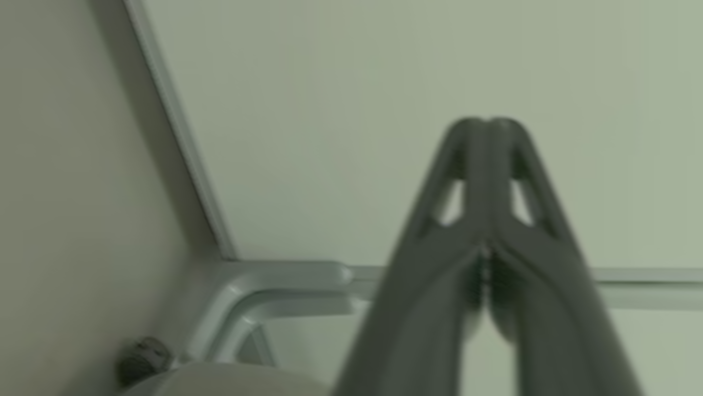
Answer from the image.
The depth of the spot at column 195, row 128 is 33.5 inches.
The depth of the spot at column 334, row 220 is 35.7 inches.
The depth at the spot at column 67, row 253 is 31.5 inches.
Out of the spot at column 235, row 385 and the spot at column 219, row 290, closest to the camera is the spot at column 235, row 385.
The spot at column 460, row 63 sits 28.0 inches from the camera.
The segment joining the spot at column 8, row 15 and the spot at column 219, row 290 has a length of 18.3 inches.
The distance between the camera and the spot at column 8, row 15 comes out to 27.2 inches.
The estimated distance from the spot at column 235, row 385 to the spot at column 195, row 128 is 11.8 inches.
